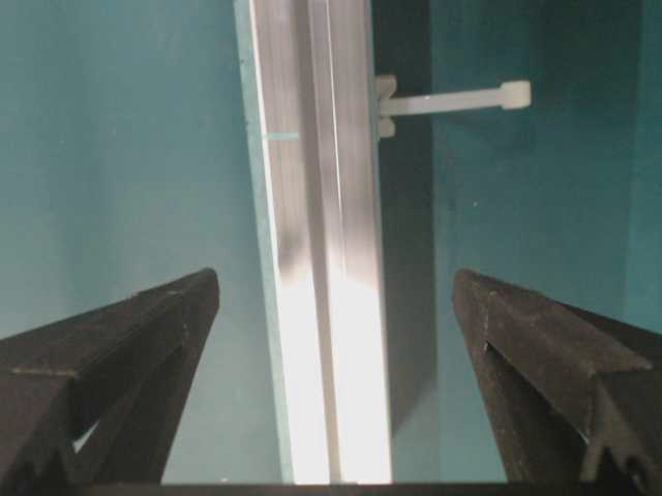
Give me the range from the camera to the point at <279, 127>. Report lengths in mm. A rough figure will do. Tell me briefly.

The camera sees the point at <279, 127> at a depth of 168 millimeters.

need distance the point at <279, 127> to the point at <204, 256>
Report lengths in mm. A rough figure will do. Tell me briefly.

A string stretched from the point at <279, 127> to the point at <204, 256> would measure 83 millimeters.

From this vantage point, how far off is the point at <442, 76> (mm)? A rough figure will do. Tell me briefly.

From the lens, the point at <442, 76> is about 219 millimeters away.

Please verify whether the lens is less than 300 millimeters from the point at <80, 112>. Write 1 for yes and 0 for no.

1

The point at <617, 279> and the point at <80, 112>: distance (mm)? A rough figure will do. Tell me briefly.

The Euclidean distance from the point at <617, 279> to the point at <80, 112> measures 195 millimeters.

